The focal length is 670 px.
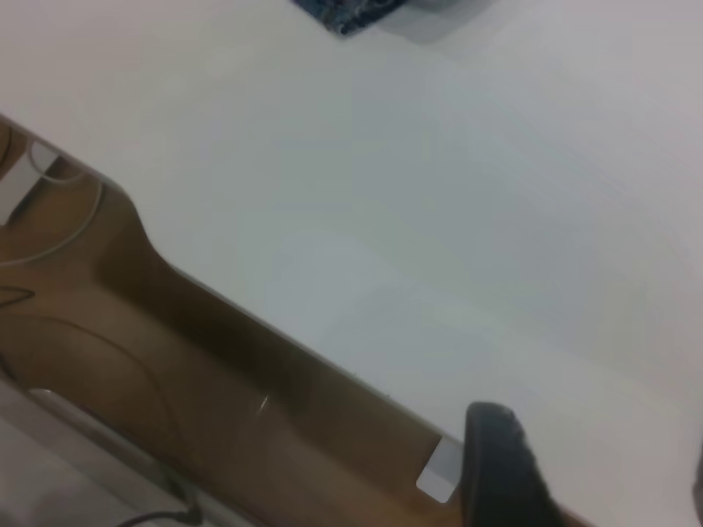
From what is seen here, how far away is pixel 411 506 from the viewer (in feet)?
3.719

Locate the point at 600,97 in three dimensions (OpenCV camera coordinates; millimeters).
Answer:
(156, -106, 413)

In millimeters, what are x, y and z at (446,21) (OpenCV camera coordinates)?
(64, -159, 430)

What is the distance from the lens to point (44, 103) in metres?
0.419

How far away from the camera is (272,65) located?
42.3 cm

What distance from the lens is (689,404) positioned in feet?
1.187

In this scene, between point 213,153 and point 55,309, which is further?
point 55,309

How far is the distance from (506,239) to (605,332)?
0.244 feet

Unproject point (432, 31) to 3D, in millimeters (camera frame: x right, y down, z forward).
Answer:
(55, -152, 428)

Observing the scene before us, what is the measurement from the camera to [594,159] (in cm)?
40.2

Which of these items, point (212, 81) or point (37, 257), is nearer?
point (212, 81)

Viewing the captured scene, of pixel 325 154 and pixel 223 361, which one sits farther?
pixel 223 361

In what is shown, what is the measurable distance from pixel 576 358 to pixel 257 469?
0.889m

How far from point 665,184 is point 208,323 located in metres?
0.957

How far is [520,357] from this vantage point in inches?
14.58

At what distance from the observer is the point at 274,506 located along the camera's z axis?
1.143 metres

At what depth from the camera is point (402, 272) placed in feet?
1.263

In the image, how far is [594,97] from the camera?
0.413 metres

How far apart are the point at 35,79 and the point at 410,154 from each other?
0.787 ft

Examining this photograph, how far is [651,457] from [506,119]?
0.685ft

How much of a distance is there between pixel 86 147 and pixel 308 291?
0.164 meters
